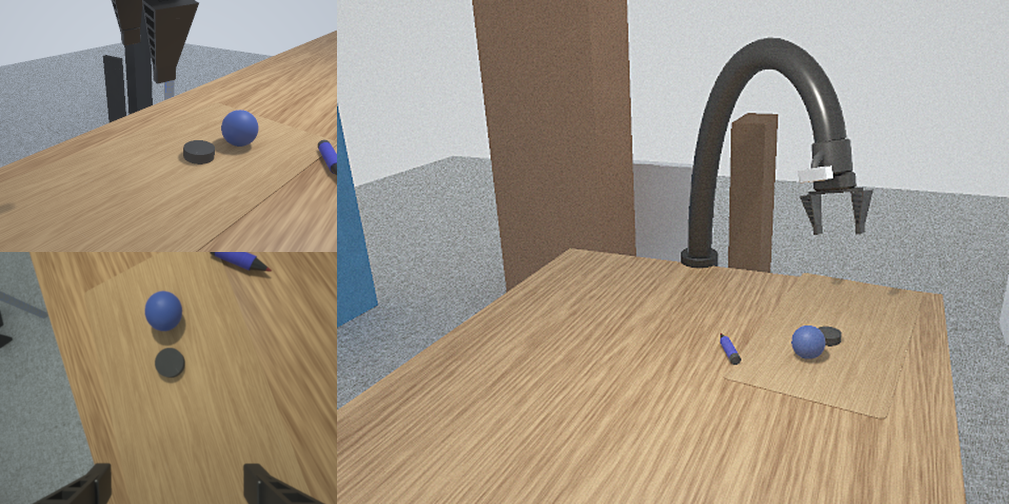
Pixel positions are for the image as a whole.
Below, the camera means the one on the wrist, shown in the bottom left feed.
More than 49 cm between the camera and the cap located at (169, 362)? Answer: No.
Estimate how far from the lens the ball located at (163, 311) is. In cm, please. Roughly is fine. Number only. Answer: 23
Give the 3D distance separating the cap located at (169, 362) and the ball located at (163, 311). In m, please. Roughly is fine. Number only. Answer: 0.08
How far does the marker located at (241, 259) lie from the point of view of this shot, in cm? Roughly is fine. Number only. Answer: 25
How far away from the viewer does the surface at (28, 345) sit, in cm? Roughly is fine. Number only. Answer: 160
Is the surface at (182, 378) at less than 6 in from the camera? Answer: No.
